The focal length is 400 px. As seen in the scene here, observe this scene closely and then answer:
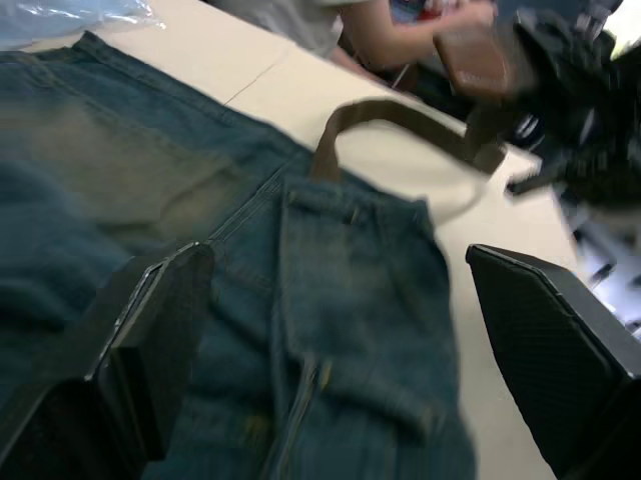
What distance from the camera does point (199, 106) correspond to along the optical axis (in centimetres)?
33.9

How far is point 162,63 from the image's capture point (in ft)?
1.224

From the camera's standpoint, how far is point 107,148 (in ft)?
0.874

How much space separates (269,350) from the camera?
0.182 metres

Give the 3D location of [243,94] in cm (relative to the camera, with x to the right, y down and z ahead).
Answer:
(-7.2, -13.8, 37.2)

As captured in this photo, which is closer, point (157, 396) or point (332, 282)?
point (157, 396)

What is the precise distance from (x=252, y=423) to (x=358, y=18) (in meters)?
0.887

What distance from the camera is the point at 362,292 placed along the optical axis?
23.4cm

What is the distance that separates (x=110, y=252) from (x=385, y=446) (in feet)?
0.513

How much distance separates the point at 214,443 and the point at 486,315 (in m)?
0.115

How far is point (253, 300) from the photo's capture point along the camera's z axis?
201 millimetres

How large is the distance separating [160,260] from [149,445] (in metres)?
0.033

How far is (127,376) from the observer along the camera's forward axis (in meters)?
0.059

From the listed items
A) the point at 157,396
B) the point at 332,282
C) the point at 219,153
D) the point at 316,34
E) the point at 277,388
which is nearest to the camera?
the point at 157,396

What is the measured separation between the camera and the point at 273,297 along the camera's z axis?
0.683ft

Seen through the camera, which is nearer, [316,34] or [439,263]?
[439,263]

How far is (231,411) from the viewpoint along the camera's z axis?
15.9 cm

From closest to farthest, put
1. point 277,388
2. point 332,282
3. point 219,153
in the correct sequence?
1. point 277,388
2. point 332,282
3. point 219,153

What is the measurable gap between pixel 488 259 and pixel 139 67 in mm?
371

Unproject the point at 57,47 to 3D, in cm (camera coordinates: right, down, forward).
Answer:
(-24.3, -17.8, 35.7)

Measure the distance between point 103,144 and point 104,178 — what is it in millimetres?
41

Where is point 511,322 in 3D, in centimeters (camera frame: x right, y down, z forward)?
(4.0, 1.8, 8.1)

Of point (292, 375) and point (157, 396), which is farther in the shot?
point (292, 375)
